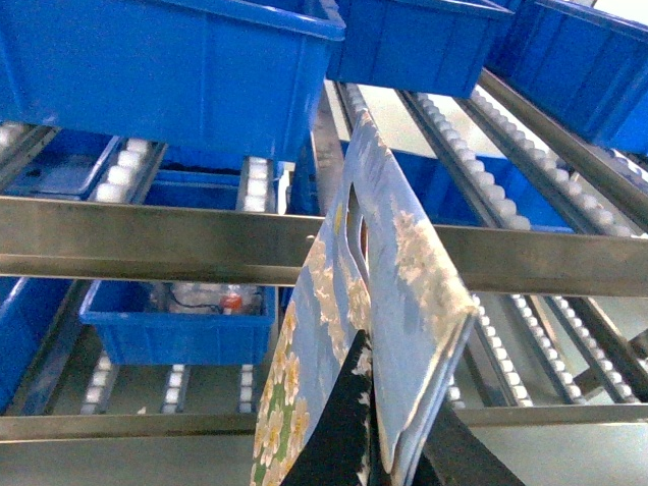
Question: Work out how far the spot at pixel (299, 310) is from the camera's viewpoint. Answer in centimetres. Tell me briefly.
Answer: 18.6 centimetres, roughly.

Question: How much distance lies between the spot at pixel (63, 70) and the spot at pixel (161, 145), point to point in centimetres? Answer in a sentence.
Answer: It comes to 12.3 centimetres.

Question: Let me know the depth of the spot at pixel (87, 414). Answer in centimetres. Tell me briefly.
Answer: Somewhere near 79.3 centimetres.

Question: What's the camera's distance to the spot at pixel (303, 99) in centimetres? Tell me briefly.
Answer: About 46.8 centimetres.

